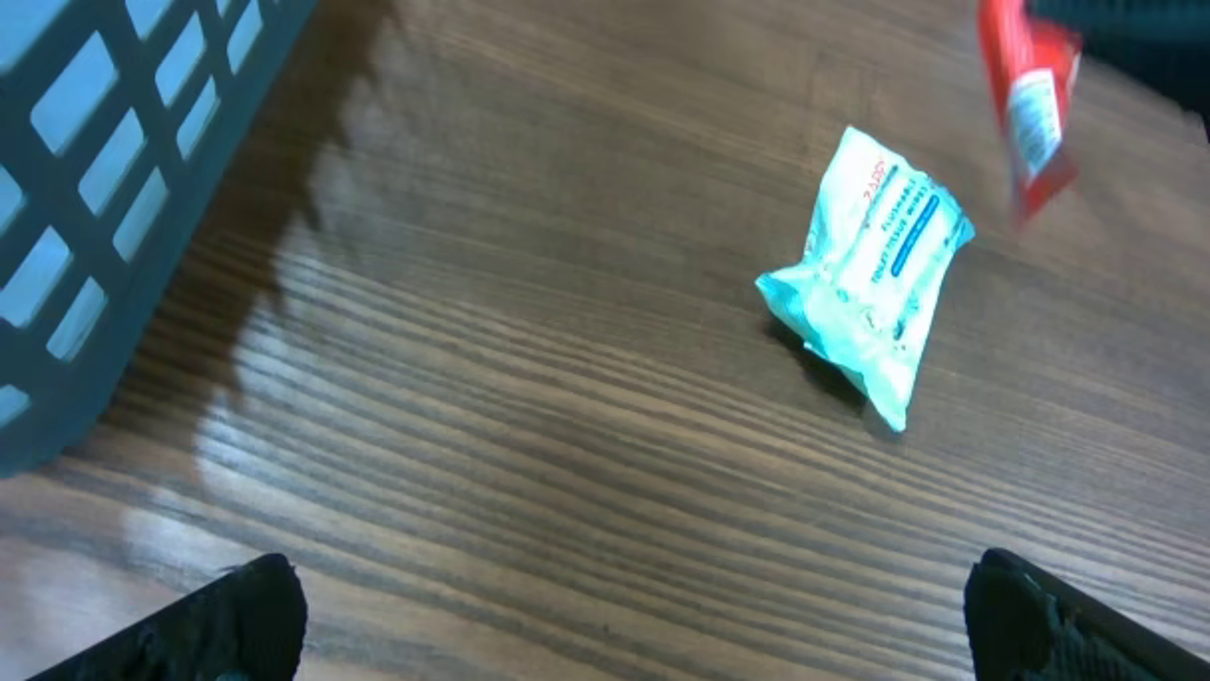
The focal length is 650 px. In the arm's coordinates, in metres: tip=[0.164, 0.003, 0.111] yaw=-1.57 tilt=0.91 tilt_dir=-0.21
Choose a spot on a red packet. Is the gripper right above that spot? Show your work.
Red packet: at (1027, 46)
Going straight down, the gripper lands at: (533, 620)
Offset right in the image ≈ 0.149 m
Offset up in the image ≈ 0.187 m
Image right, in the arm's axes = (cos(yaw), sin(yaw)) = (cos(-1.57), sin(-1.57)) = (0.001, -1.000)
Image up, in the arm's axes = (-sin(yaw), cos(yaw)) = (1.000, 0.001)
Move = offset right × image right + offset up × image up = 0.149 × (0.001, -1.000) + 0.187 × (1.000, 0.001) = (0.187, -0.149) m
New position = tip + move = (0.164, 0.003) + (0.187, -0.149) = (0.351, -0.146) m
Distance to move = √(0.187² + (-0.149)²) = 0.239 m
Lined up (within 0.02 m)? 0.239 ≥ 0.02, so no
